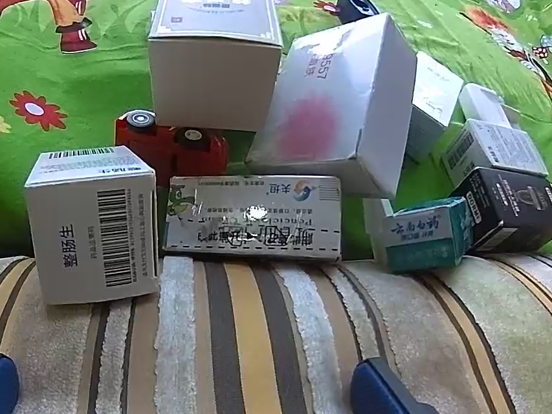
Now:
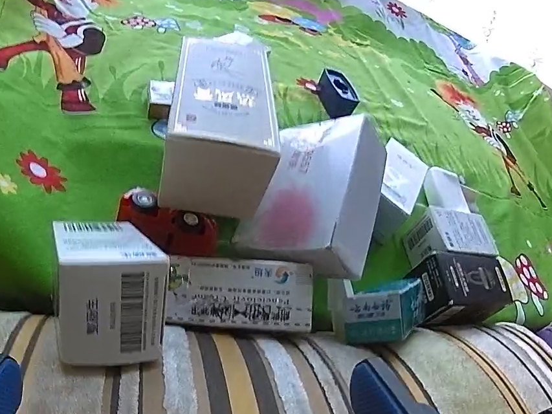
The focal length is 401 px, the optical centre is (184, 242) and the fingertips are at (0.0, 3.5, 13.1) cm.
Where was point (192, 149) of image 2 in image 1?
[177, 49]
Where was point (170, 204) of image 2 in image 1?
[169, 120]
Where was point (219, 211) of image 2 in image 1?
[224, 124]
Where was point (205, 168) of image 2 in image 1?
[196, 70]
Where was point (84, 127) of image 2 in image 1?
[85, 64]
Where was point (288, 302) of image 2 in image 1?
[310, 222]
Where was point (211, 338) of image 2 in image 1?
[223, 268]
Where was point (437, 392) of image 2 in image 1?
[492, 327]
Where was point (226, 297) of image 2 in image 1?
[237, 219]
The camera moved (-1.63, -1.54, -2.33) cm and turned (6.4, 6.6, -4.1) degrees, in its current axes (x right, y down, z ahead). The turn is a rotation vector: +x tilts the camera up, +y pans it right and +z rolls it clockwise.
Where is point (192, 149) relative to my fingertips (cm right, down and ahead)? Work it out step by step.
Match in image 1: (177, 49)
Lens distortion: too large to triangulate
Depth by eye ≈ 17.0 cm
Right of the camera = (x - centre x) * depth / focal length = (192 - 184) * 17.0 / 401 = 0.3 cm
Down from the camera = (y - centre y) * depth / focal length = (149 - 242) * 17.0 / 401 = -3.9 cm
From the fingertips = (right, down, depth) - fingertips = (0.3, -3.9, 17.0) - (0.0, 3.5, 13.1) = (0.3, -7.4, 3.9) cm
Is that point where the fingertips would close? no
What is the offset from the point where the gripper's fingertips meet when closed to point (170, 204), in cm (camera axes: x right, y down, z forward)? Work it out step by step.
Match in image 1: (169, 120)
Lens distortion: small
Corrected for the turn = (169, 120) rotated by (-6.4, -6.6, 4.1) degrees = (130, 164)
Disparity in x = 130 - 170 = -40 px
Pixels from centre = 130 - 184 = -54 px
Depth = (focal length * move right - pixels from centre * move ahead) / disparity = (401 * (-1.63) - (-54) * (-2.33)) / (-40) = (-653.63 - 125.82) / (-40) = -779.45 / (-40) = 19.5 cm
Right of the camera = (x - centre x) * depth / focal length = (170 - 184) * 19.5 / 401 = -0.7 cm
Down from the camera = (y - centre y) * depth / focal length = (204 - 242) * 19.5 / 401 = -1.8 cm
From the fingertips = (right, down, depth) - fingertips = (-0.7, -1.8, 19.5) - (0.0, 3.5, 13.1) = (-0.7, -5.3, 6.4) cm
Is that point where the fingertips would close? no
